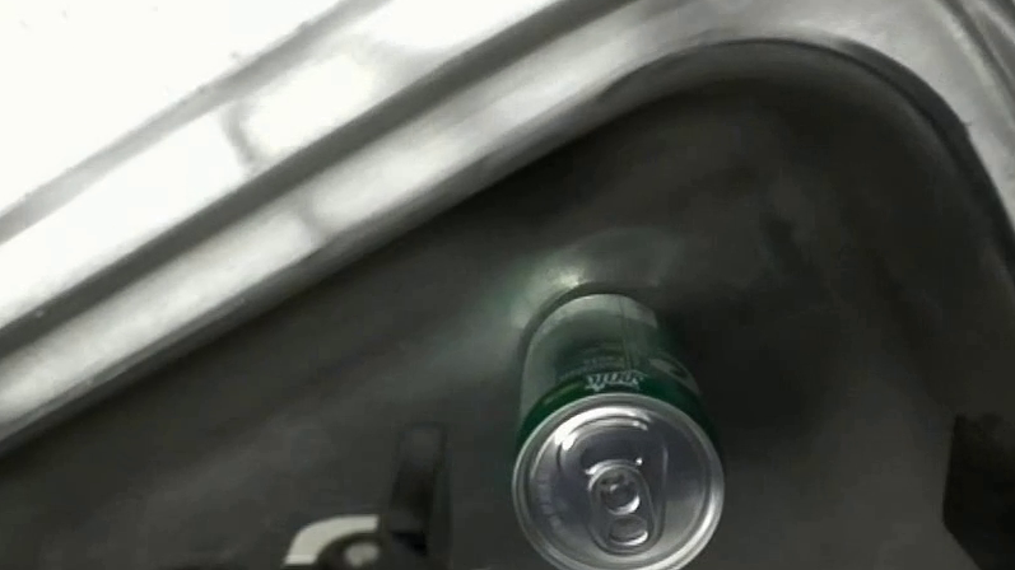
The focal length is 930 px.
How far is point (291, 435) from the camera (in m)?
0.329
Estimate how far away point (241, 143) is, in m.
0.184
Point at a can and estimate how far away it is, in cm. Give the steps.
Position in the image: (619, 466)
Edges: (518, 439), (713, 439)
Apparent size = 713 − 518 = 195 px
True size ≈ 4.9 cm
Depth = focal length × true size / apparent size = 930 × 4.9 / 195 = 23.4 cm
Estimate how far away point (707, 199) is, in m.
0.297
